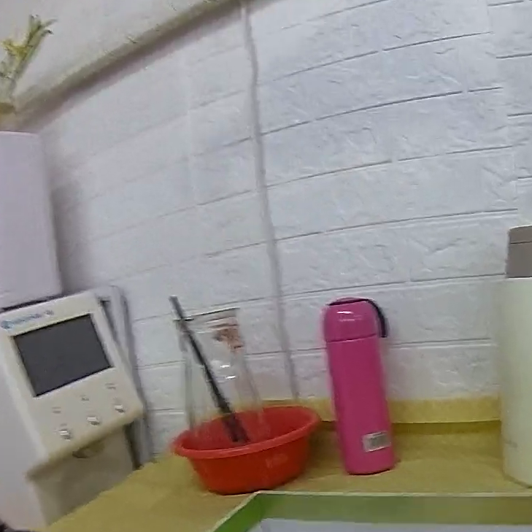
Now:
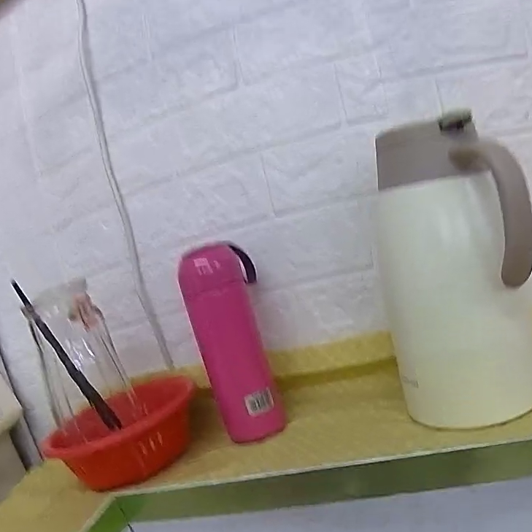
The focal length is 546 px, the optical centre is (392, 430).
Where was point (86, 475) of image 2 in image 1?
[208, 477]
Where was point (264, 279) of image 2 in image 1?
[394, 335]
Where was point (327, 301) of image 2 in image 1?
[445, 364]
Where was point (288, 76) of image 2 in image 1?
[436, 161]
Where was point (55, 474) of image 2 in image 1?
[172, 472]
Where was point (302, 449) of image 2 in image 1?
[408, 487]
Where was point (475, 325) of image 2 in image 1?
out of view
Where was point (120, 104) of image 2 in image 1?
[281, 157]
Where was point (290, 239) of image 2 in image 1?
[421, 305]
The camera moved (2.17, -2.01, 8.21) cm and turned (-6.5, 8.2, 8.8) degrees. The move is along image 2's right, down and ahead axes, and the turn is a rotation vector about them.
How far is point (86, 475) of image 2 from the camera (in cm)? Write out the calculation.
In image 1: (208, 477)
Lens distortion: too large to triangulate
Depth by eye ~ 49.1 cm
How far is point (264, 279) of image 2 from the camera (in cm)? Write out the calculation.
In image 1: (394, 335)
Lens distortion: too large to triangulate
Depth by eye ~ 56.0 cm
